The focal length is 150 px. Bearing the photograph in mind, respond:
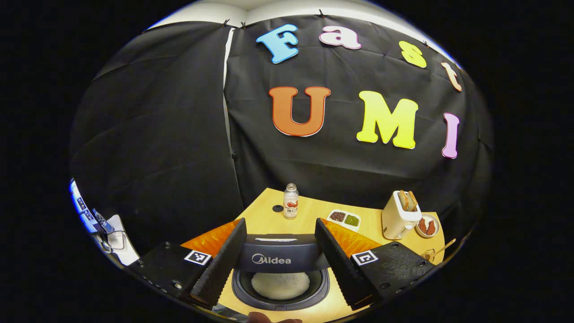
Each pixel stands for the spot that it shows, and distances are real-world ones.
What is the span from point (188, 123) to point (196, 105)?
11.5 centimetres

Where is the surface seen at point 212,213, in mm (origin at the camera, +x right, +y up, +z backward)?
(-502, -385, -826)

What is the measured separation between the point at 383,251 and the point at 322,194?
71.7 cm

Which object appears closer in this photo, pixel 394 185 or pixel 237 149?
pixel 394 185

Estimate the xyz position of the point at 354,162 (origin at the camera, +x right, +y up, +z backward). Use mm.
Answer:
(332, 9, -649)

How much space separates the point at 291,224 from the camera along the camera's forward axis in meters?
0.536

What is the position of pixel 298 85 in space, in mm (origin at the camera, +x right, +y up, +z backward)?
(58, 438, -613)

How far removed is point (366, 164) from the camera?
631 millimetres

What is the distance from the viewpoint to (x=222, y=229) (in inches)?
4.56

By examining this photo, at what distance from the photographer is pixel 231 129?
0.793 m

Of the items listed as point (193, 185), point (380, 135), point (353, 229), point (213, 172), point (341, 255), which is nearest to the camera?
point (341, 255)

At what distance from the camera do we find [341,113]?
60.2 cm

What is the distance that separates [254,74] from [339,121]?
546 mm

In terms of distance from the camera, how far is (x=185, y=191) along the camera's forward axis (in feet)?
2.131

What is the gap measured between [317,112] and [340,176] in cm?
37.6

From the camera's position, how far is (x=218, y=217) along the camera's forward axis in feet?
2.841

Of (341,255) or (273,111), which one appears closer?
(341,255)

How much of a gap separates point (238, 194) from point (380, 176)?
0.924 metres

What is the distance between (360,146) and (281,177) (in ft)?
1.502

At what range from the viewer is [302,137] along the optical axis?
0.702 meters

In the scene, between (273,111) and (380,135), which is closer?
(380,135)

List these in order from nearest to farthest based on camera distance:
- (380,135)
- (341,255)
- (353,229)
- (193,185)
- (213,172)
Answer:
(341,255), (353,229), (380,135), (193,185), (213,172)

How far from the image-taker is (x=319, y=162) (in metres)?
0.704
